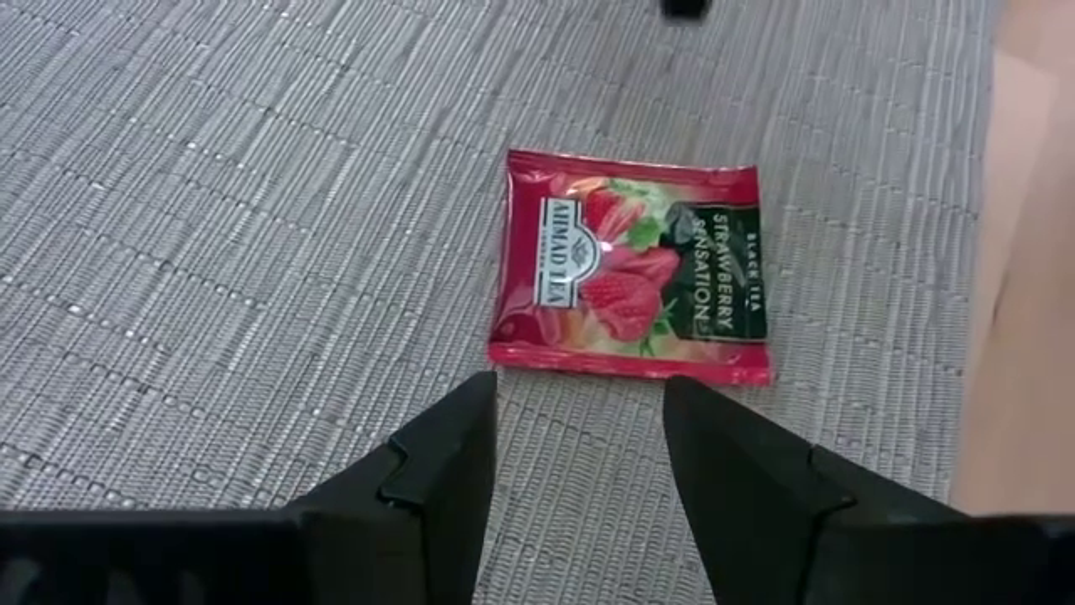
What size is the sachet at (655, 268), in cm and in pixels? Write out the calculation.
Actual size: about 7.9 cm
Opposite edges: (501, 257), (762, 277)
Size in the image = sqrt((762 - 501)^2 + (277 - 257)^2) = 262 px
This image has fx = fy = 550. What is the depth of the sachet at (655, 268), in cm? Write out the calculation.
Depth = focal length * actual size / size in the image = 550 * 7.9 / 262 = 16.6 cm
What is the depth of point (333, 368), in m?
0.146
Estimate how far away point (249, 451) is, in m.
0.138
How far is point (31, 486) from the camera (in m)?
0.130
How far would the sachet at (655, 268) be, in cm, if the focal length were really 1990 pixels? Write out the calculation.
Depth = focal length * actual size / size in the image = 1990 * 7.9 / 262 = 60.0 cm
